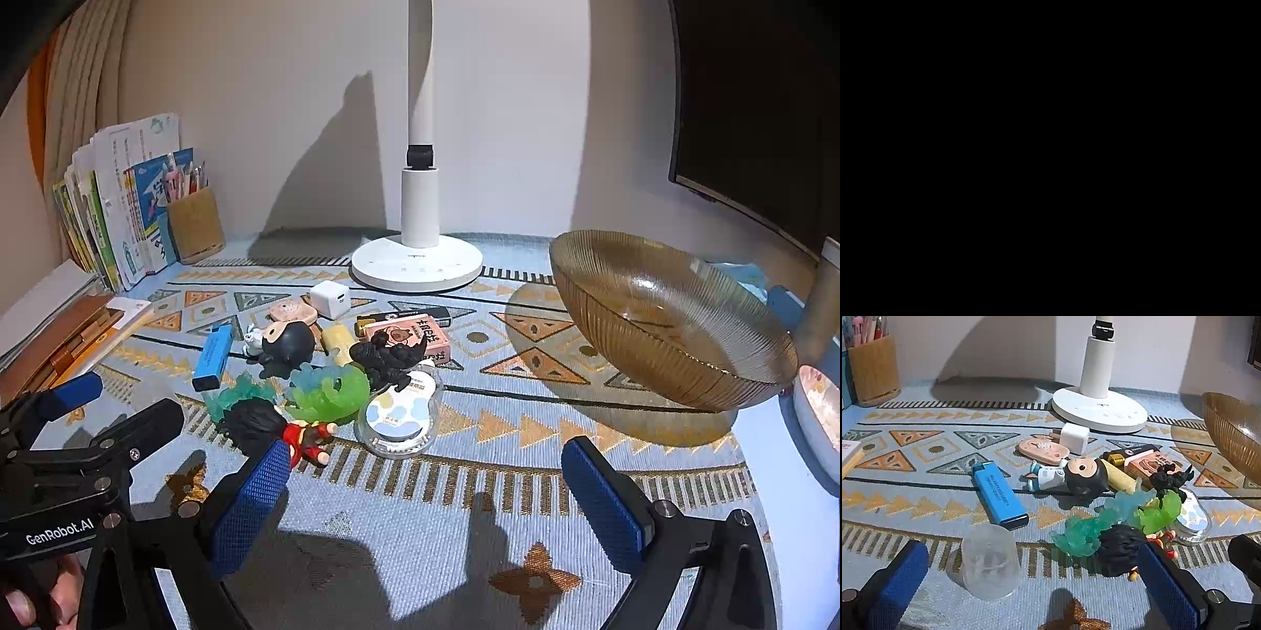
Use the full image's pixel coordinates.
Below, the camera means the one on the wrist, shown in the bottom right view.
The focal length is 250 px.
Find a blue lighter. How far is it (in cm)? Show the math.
Pixel: (1000, 494)
Endpoints: (982, 505), (1010, 487)
Apparent size = sqrt((1010 - 982)^2 + (505 - 487)^2) = 33 px
Physical size ≈ 2.8 cm
Depth = focal length * physical size / apparent size = 250 * 2.8 / 33 = 21.2 cm
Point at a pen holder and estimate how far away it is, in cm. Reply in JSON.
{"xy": [874, 369], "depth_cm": 35.4}
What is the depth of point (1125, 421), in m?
0.33
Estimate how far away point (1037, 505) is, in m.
0.22
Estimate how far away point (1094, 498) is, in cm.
21.0
